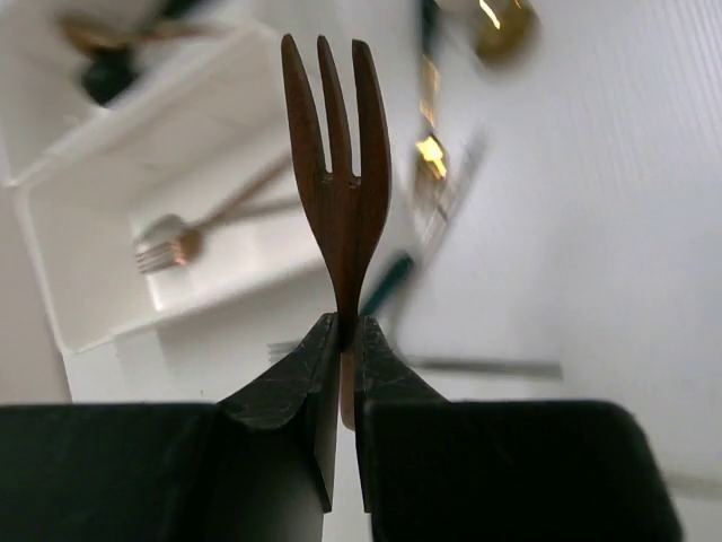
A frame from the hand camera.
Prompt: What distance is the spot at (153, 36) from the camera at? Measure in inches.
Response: It's roughly 14.4 in from the lens.

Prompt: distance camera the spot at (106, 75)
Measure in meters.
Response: It's 0.375 m away.

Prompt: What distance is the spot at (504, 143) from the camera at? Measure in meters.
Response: 0.293 m or so.

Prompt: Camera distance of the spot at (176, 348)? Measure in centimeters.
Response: Roughly 42.1 cm.

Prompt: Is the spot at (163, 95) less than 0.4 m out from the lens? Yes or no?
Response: Yes

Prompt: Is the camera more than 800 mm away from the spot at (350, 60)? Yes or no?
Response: No

